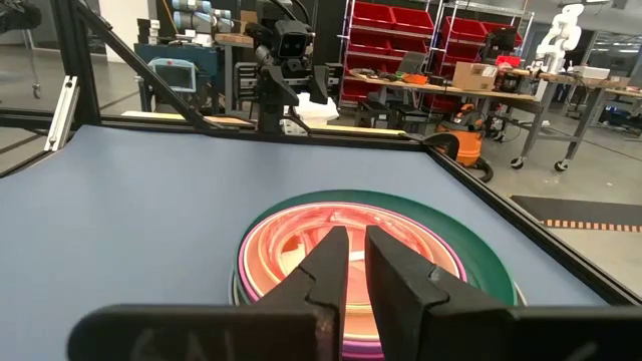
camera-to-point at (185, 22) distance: 240.9 cm
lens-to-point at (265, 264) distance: 26.7 cm
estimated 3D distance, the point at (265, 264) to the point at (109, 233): 20.6 cm
